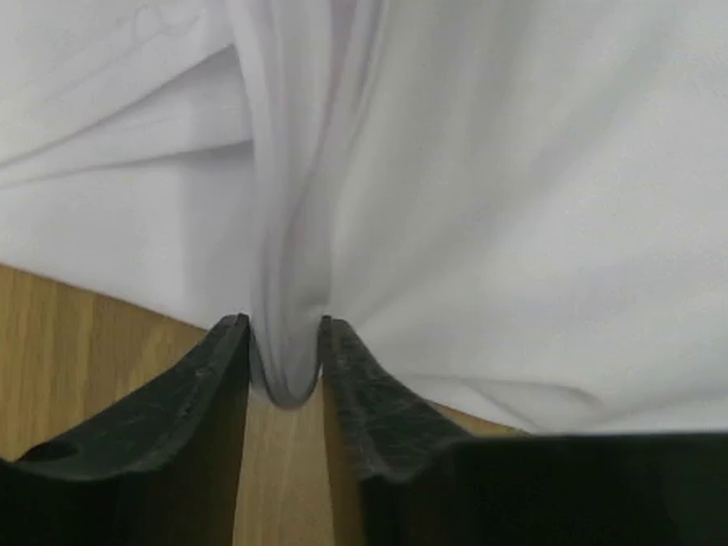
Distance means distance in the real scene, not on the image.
The estimated distance from pixel <507, 251> to pixel <90, 59> is 0.125 m.
The real-world distance between pixel <357, 312> and pixel <209, 228> is approximately 0.050 m.
Pixel <507, 251> appears at a camera distance of 0.177 m.
The direct distance between pixel <588, 266> and pixel <663, 26> works out to 0.065 m.
